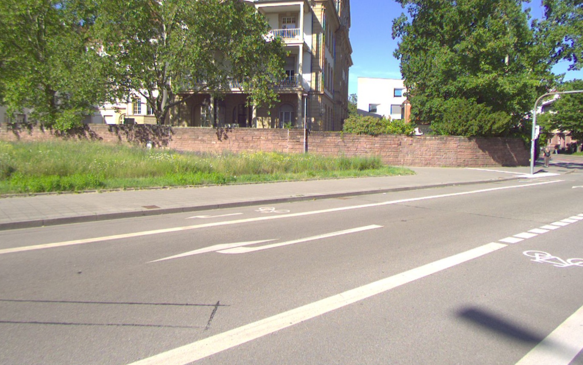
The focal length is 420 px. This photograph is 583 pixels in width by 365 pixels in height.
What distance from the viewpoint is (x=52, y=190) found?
10521 mm

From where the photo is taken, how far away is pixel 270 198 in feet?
38.6

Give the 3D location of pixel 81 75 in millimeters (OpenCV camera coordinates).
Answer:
(-14490, -7064, 27809)

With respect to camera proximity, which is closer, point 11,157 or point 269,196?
point 269,196

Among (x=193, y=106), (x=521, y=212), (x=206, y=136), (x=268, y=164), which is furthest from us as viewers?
(x=193, y=106)

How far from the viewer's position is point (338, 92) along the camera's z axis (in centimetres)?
5268

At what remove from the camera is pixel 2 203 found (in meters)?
8.80

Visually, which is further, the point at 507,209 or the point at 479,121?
the point at 479,121

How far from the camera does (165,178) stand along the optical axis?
13456 millimetres

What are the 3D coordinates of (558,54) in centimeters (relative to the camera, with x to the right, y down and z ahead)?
(2011, -937, 3286)

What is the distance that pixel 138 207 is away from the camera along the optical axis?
9323 mm

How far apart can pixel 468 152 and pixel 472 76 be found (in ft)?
18.0

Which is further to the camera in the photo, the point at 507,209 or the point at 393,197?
the point at 393,197

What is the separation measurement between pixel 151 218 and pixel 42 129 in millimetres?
32472

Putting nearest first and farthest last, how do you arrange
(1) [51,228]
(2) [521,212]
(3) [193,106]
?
(1) [51,228] → (2) [521,212] → (3) [193,106]

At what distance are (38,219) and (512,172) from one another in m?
27.7

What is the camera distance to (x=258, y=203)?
37.6 feet

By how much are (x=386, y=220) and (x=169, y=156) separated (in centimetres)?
1177

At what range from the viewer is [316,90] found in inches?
1645

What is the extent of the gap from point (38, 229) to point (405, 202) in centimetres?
920

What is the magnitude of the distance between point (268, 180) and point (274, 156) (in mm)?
4583

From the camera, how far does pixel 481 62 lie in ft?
110

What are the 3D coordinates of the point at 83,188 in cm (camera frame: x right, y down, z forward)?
(-562, 16, 1111)
